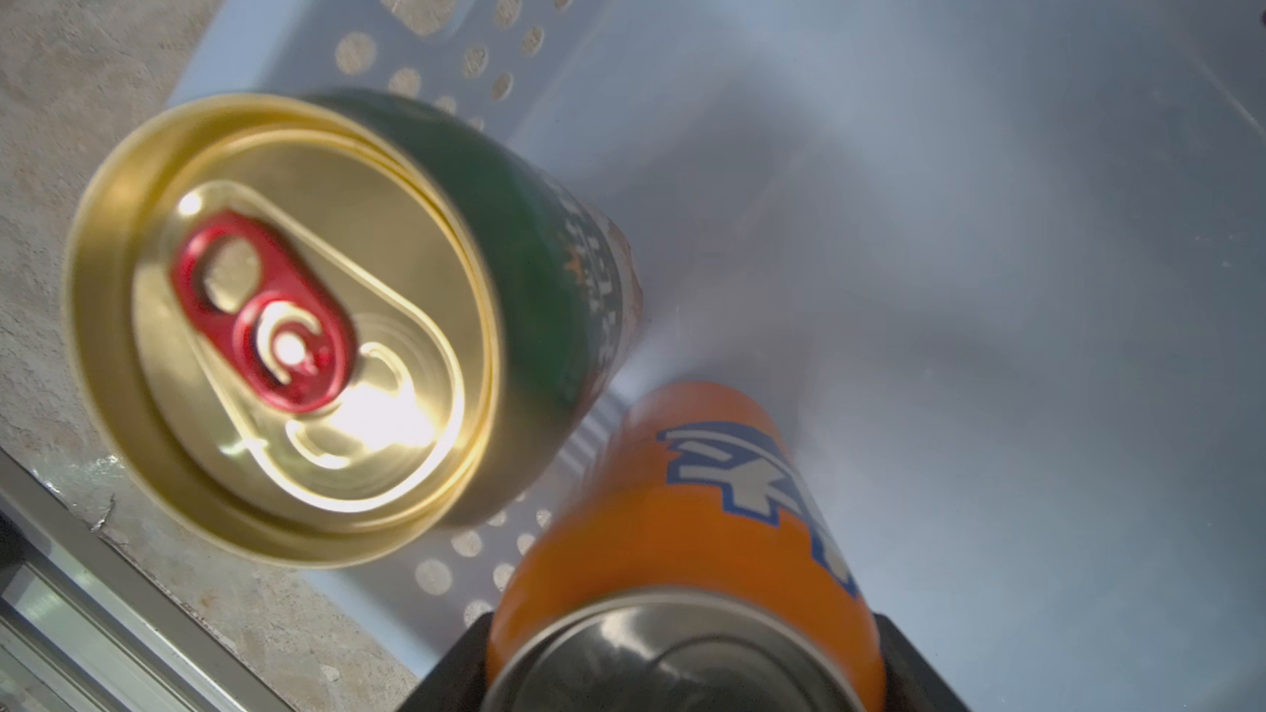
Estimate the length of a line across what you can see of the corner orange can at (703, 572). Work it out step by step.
Actual size ≈ 5.2 cm
Endpoints: (516, 572), (850, 572)
Size in pixels = 850 - 516 = 334 px
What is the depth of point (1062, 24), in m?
0.15
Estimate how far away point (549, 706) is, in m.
0.07
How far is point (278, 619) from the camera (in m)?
0.21
